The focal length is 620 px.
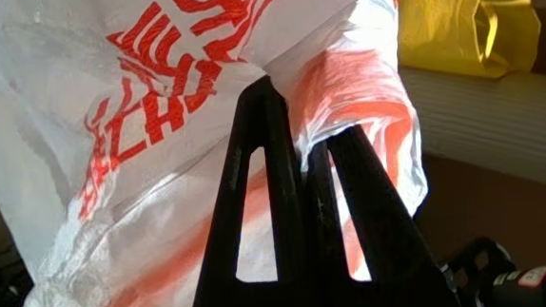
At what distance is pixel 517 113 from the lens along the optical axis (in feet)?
2.821

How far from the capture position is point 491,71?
2.936ft

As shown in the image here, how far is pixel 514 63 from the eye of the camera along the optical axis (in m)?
0.954

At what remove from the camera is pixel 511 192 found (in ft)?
3.179

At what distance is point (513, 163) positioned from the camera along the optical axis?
34.13 inches

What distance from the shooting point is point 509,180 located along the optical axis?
3.161 ft

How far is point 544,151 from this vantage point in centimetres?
84.0

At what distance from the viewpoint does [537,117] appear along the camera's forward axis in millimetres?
847
